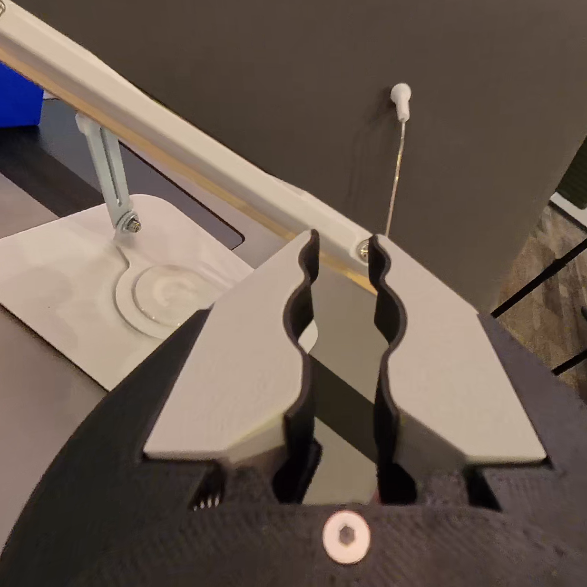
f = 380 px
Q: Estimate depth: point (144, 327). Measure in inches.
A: 11.9in
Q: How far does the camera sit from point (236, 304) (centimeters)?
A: 9.9cm
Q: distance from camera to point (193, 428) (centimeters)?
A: 7.2cm
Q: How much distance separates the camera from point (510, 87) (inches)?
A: 7.7in
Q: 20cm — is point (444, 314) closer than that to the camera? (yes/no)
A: Yes
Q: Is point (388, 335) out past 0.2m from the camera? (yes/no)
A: No
